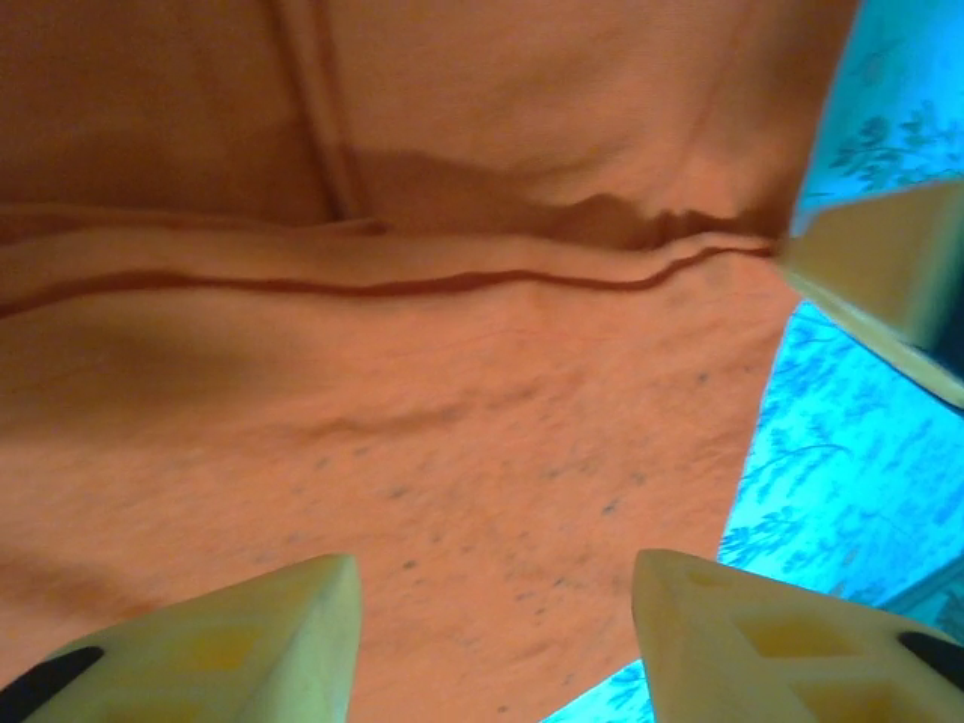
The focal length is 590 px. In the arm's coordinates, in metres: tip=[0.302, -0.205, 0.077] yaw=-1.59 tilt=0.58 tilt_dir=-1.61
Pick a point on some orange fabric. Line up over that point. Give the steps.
Orange fabric: pixel (487, 390)
Where the gripper would land: (367, 428)
Gap right in the image ≈ 0.033 m
Gap up in the image ≈ 0.000 m
Image right, in the arm's axes = (cos(yaw), sin(yaw)) = (cos(-1.59), sin(-1.59)) = (-0.019, -1.000)
Image up, in the arm's axes = (-sin(yaw), cos(yaw)) = (1.000, -0.019)
Move = gap right · image right + gap up · image up = 0.033 · (-0.019, -1.000) + 0.000 · (1.000, -0.019) = (-0.001, -0.033) m
Target = tip + move = (0.302, -0.205) + (-0.001, -0.033) = (0.301, -0.238) m
Distance to move = √((-0.001)² + (-0.033)²) = 0.033 m
Lined up before the move (within 0.02 m)? 0.033 ≥ 0.02, so no
